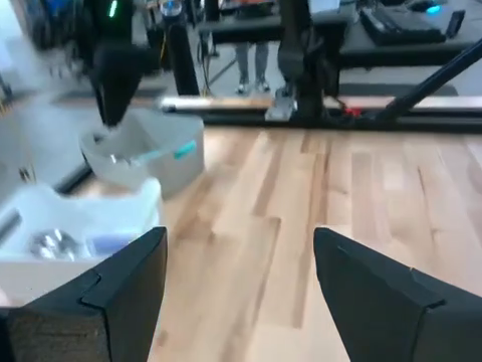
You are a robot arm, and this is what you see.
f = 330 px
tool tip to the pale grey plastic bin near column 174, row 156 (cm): 39
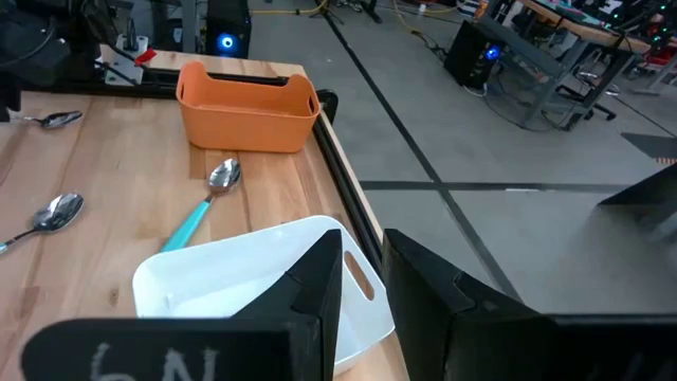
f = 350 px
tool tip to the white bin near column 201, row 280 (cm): 27
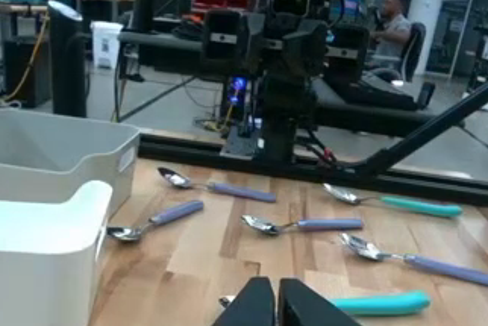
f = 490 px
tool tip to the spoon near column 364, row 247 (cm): 44
